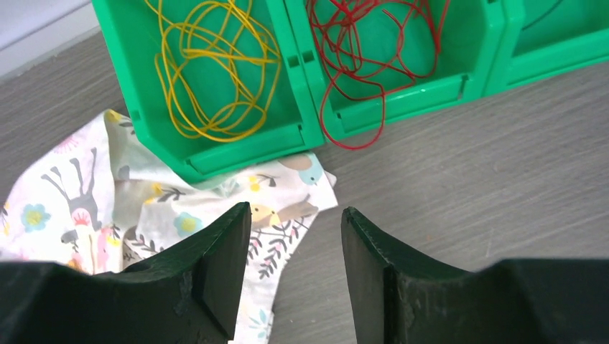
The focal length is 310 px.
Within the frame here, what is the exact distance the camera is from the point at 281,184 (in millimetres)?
274

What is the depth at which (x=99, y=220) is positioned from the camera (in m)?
0.26

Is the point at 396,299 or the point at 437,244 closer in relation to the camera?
the point at 396,299

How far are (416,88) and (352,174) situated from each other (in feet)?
0.30

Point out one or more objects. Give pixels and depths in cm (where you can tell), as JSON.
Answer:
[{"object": "yellow cable", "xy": [219, 72]}, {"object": "red cable", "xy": [366, 54]}, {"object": "bench", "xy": [467, 179], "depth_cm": 27.2}]

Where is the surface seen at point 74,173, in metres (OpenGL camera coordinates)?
(-0.198, 0.002, -0.269)

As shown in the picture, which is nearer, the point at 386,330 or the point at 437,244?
the point at 386,330

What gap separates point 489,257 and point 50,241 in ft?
1.32

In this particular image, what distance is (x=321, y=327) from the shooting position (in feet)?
0.99

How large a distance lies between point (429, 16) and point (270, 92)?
0.468 feet

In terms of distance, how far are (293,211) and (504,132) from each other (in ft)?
0.64

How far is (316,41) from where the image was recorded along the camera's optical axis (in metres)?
0.26

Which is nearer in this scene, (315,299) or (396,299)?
(396,299)

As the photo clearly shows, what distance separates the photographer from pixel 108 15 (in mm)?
200

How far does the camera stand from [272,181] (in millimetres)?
274

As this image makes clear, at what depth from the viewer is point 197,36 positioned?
0.878 ft

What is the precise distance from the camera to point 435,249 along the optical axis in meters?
0.28

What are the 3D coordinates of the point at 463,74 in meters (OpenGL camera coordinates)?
(0.115, 0.072, -0.218)
